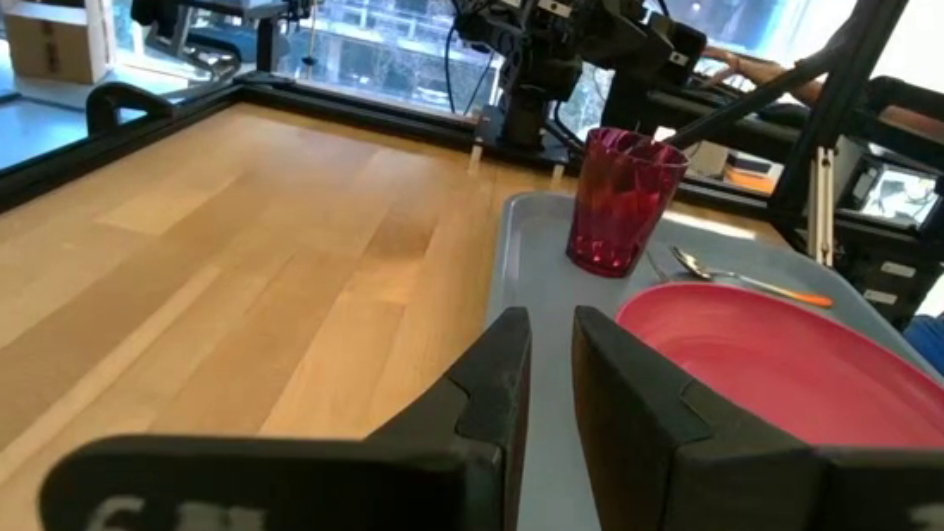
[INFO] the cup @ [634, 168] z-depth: 44.5 cm
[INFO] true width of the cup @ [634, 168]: 7.4 cm
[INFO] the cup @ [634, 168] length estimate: 13.1 cm
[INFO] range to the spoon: 54.5 cm
